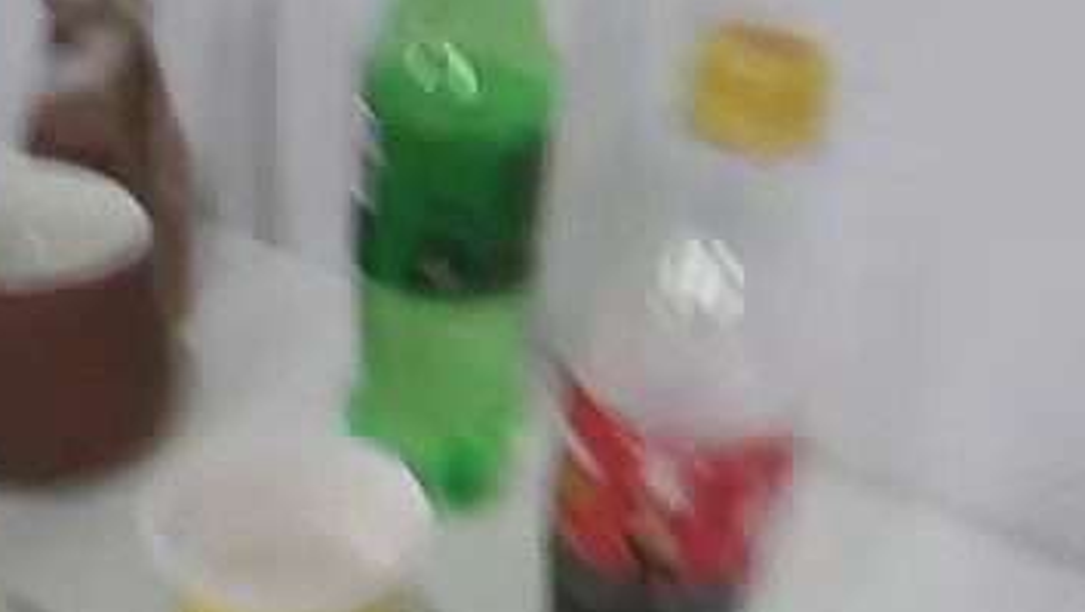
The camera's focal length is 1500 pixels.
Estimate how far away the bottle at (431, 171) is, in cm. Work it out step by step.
True size ≈ 5.5 cm
Edge pixels: (362, 166), (543, 181)
Apparent size = √((543 - 362)² + (181 - 166)²) = 182 px
Depth = focal length · true size / apparent size = 1500 · 5.5 / 182 = 45.3 cm
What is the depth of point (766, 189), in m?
0.353
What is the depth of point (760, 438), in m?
0.348
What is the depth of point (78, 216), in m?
0.521
